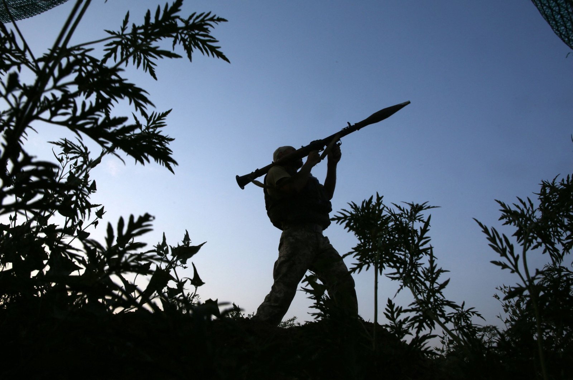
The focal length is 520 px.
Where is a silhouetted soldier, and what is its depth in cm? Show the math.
Location: (302, 233)
Opposite edges: (280, 321), (292, 147)
Apparent size = √((292 − 280)² + (321 − 147)²) = 174 px
Real size ≈ 139.0 cm
Depth = focal length × real size ÷ apparent size = 520 × 139.0 ÷ 174 = 415.4 cm
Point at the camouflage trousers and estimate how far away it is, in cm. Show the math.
Location: (294, 269)
Opposite edges: (254, 317), (335, 249)
Apparent size = √((335 − 254)² + (317 − 249)²) = 106 px
Real size ≈ 80.0 cm
Depth = focal length × real size ÷ apparent size = 520 × 80.0 ÷ 106 = 392.5 cm
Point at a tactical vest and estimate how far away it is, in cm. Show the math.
Location: (300, 206)
Opposite edges: (266, 210), (330, 202)
Apparent size = √((330 − 266)² + (210 − 202)²) = 64 px
Real size ≈ 52.6 cm
Depth = focal length × real size ÷ apparent size = 520 × 52.6 ÷ 64 = 427.4 cm
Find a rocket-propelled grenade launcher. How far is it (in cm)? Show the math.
Location: (322, 143)
Opposite edges: (237, 183), (408, 102)
Apparent size = √((408 − 237)² + (183 − 102)²) = 189 px
Real size ≈ 166.0 cm
Depth = focal length × real size ÷ apparent size = 520 × 166.0 ÷ 189 = 456.7 cm
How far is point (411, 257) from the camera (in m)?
1.858
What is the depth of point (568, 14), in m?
3.200
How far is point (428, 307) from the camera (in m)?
1.757
